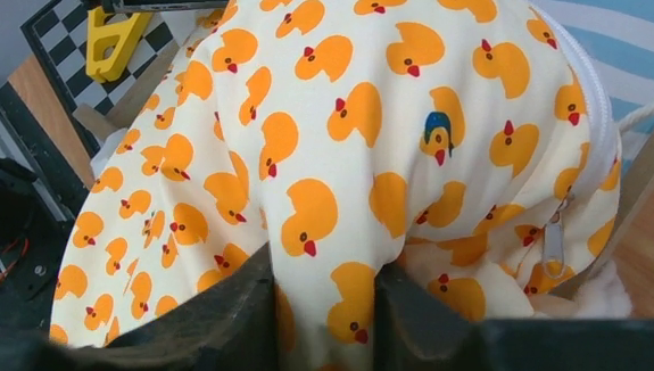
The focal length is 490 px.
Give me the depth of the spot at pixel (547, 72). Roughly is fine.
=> ~132 mm.
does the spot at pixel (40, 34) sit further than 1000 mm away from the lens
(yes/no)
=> No.
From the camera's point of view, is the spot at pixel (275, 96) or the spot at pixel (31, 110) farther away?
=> The spot at pixel (31, 110).
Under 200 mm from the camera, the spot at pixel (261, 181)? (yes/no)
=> Yes.
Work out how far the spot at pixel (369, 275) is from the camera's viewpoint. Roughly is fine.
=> ~108 mm.
